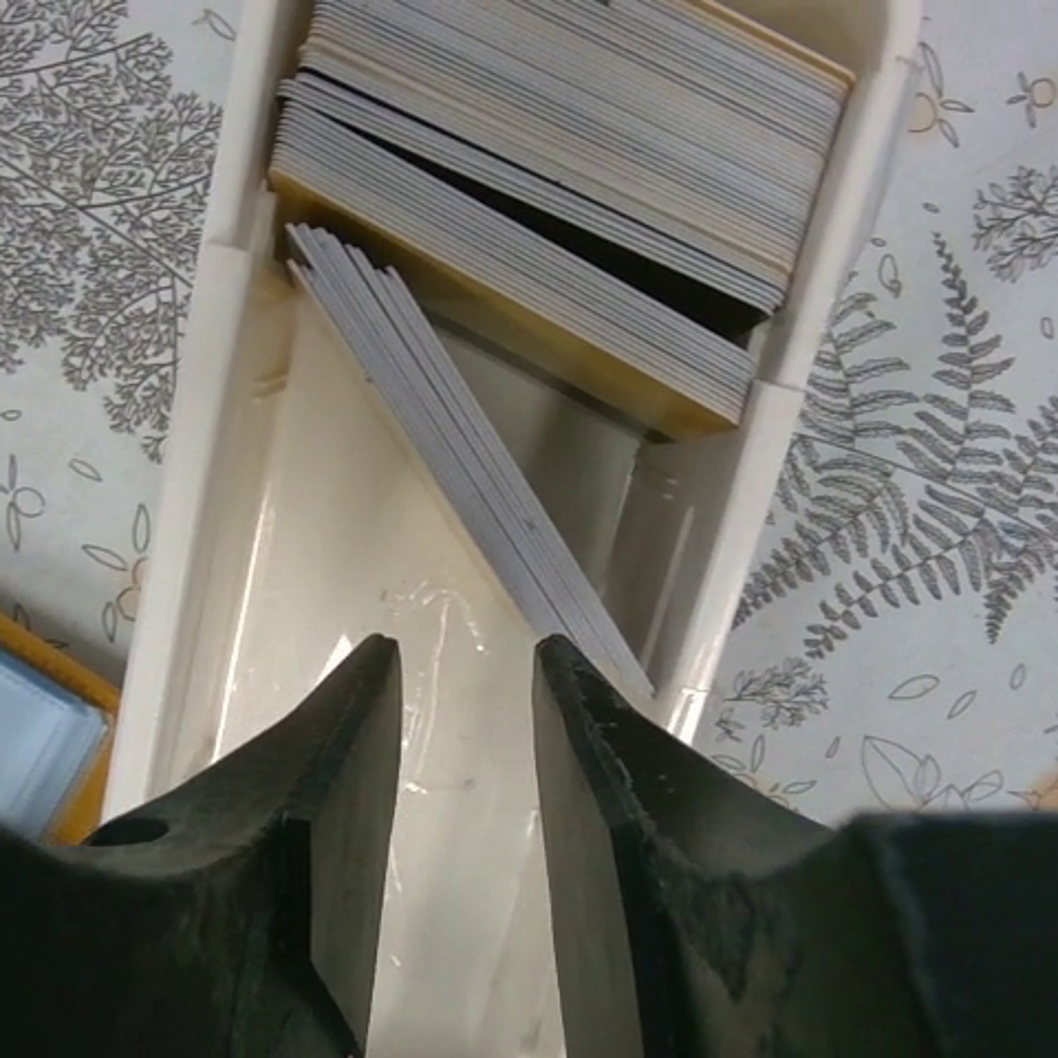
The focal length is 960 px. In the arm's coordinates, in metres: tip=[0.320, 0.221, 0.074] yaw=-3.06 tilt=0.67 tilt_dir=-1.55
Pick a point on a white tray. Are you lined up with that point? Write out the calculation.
White tray: at (201, 441)
Spot straight below the gripper: (453, 561)
Offset right in the picture ~ -0.040 m
Offset up in the picture ~ 0.033 m
Picture right, in the arm's axes = (cos(yaw), sin(yaw)) = (cos(-3.06), sin(-3.06)) = (-0.997, -0.082)
Picture up, in the arm's axes = (-sin(yaw), cos(yaw)) = (0.082, -0.997)
Move = offset right * picture right + offset up * picture up = -0.040 * (-0.997, -0.082) + 0.033 * (0.082, -0.997) = (0.043, -0.030) m
New position = tip + move = (0.320, 0.221) + (0.043, -0.030) = (0.363, 0.191) m
Length of the move = sqrt(0.043**2 + (-0.030)**2) = 0.052 m
Lined up (within 0.02 m)? 0.052 >= 0.02, so no
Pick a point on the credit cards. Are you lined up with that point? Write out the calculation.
Credit cards: at (560, 155)
Spot straight below the gripper: (453, 561)
Offset right in the picture ~ 0.016 m
Offset up in the picture ~ 0.077 m
Picture right, in the arm's axes = (cos(yaw), sin(yaw)) = (cos(-3.06), sin(-3.06)) = (-0.997, -0.082)
Picture up, in the arm's axes = (-sin(yaw), cos(yaw)) = (0.082, -0.997)
Move = offset right * picture right + offset up * picture up = 0.016 * (-0.997, -0.082) + 0.077 * (0.082, -0.997) = (-0.010, -0.078) m
New position = tip + move = (0.320, 0.221) + (-0.010, -0.078) = (0.310, 0.143) m
Length of the move = sqrt((-0.010)**2 + (-0.078)**2) = 0.079 m
Lined up (within 0.02 m)? 0.079 >= 0.02, so no
